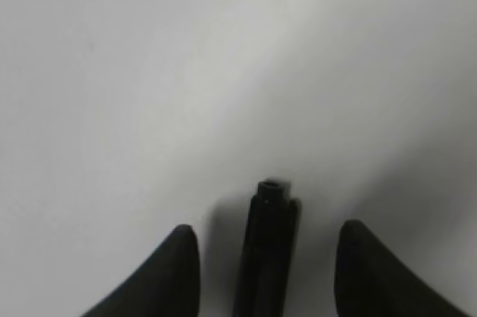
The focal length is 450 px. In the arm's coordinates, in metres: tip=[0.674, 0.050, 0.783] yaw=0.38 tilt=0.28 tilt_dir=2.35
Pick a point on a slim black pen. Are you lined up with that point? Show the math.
Slim black pen: at (261, 284)
Where the gripper would land: (270, 251)
Error right in the picture ≈ -0.003 m
Error up in the picture ≈ -0.010 m
Picture right, in the arm's axes = (cos(yaw), sin(yaw)) = (cos(0.38), sin(0.38)) = (0.929, 0.371)
Picture up, in the arm's axes = (-sin(yaw), cos(yaw)) = (-0.371, 0.929)
Move = error right × picture right + error up × picture up = -0.003 × (0.929, 0.371) + (-0.010) × (-0.371, 0.929) = (0.001, -0.010) m
Goal = tip + move = (0.674, 0.050) + (0.001, -0.010) = (0.675, 0.040) m
Distance to move = √(0.001² + (-0.010)²) = 0.010 m
Lined up (within 0.02 m)? 0.010 < 0.02, so yes
